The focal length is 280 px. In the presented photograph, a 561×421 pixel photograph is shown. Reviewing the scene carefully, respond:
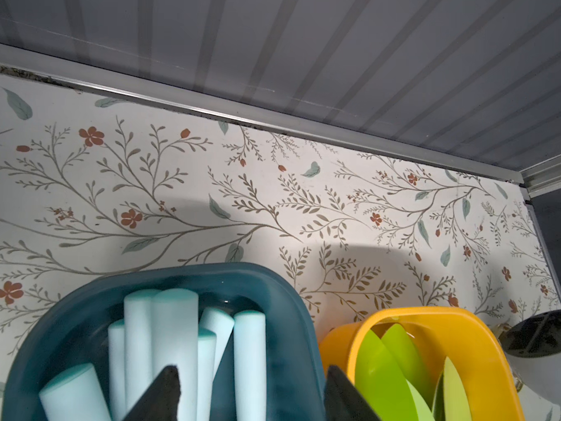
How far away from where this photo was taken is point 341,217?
313 millimetres

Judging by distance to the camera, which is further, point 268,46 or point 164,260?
point 268,46

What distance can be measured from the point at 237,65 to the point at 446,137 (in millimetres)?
322

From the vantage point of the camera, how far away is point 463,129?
1.384ft

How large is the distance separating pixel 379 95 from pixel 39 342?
1.223ft

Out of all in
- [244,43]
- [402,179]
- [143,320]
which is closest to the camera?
[143,320]

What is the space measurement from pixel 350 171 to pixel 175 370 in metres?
0.294

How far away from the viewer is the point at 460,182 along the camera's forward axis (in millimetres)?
428

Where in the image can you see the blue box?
(41, 325)

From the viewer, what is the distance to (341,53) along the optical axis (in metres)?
0.290

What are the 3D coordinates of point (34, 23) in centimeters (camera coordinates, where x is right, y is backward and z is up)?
(-21.5, -22.5, 15.2)

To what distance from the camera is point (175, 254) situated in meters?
0.222

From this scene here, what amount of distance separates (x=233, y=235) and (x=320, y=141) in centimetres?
17.2

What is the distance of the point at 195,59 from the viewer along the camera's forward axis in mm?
275

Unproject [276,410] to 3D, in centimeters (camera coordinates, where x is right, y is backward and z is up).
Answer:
(-0.4, -20.7, -14.1)

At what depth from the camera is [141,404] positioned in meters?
0.069

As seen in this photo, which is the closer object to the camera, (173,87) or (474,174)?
(173,87)

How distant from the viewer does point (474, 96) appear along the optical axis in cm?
36.6
